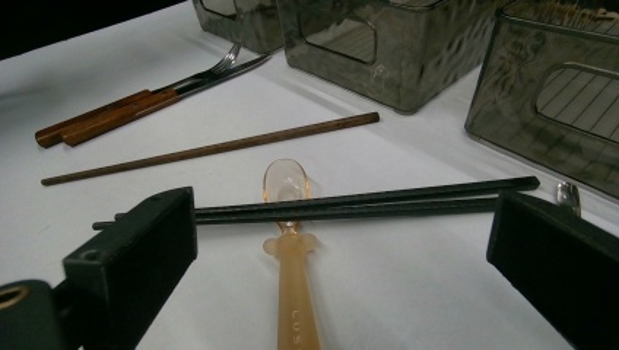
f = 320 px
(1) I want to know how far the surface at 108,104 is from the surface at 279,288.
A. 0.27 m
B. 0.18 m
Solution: A. 0.27 m
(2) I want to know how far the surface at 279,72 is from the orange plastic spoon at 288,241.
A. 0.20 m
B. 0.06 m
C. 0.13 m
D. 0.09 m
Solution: A. 0.20 m
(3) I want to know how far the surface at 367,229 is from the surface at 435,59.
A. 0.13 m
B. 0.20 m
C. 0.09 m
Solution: A. 0.13 m
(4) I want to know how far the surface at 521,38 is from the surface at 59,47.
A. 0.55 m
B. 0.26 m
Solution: A. 0.55 m
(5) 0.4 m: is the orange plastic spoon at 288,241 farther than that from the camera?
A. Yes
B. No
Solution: B. No
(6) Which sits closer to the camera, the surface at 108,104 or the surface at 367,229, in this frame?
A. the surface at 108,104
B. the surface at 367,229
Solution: B. the surface at 367,229
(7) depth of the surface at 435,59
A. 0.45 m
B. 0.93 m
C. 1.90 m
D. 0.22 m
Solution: D. 0.22 m
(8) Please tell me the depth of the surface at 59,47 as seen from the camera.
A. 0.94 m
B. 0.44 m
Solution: B. 0.44 m
